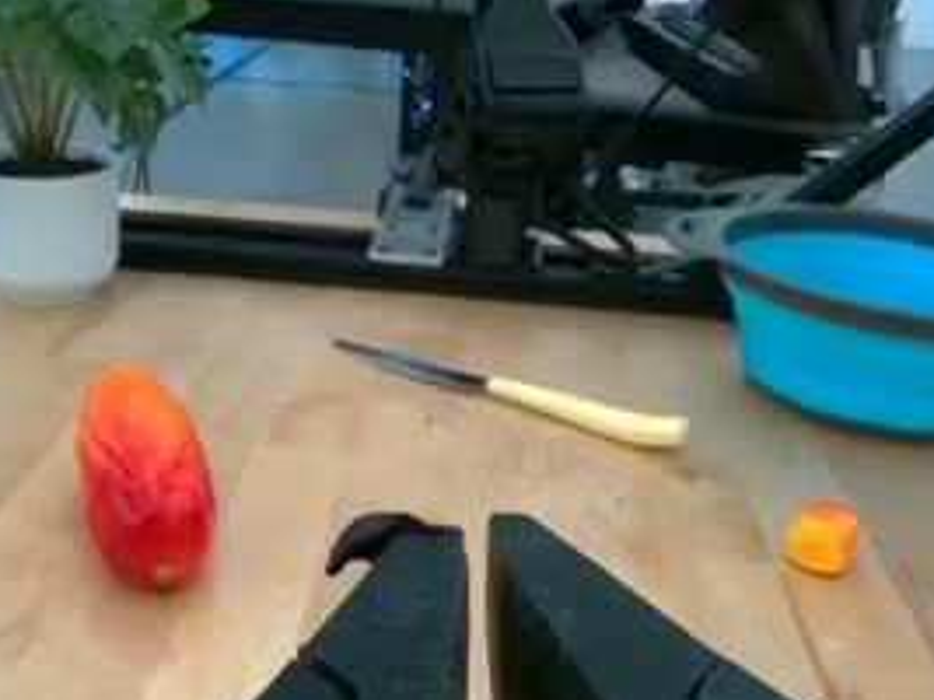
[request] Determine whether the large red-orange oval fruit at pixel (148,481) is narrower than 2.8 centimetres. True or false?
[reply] false
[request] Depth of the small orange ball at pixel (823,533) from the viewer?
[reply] 46.3 centimetres
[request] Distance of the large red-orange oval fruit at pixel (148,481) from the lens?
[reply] 42.4 centimetres
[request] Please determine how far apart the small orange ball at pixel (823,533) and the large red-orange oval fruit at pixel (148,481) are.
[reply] 27.3 centimetres
